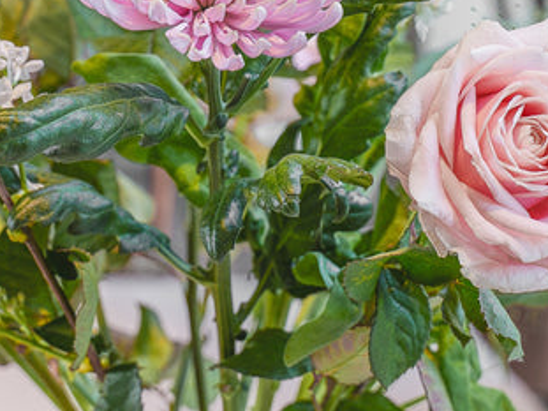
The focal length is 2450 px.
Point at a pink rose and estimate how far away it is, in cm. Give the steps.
Pixel: (511, 157)
Opposite edges: (480, 23), (540, 288)
Span in pixels = sqrt((540 - 480)^2 + (288 - 23)^2) = 272 px
Physical span: about 8.3 cm
Distance from the camera = focal length * physical span / span in pixels = 2450 * 8.3 / 272 = 74.8 cm
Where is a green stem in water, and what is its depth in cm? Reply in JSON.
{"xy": [224, 309], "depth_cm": 86.7}
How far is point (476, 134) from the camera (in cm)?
75.3
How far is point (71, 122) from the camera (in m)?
0.763
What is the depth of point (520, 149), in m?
0.753
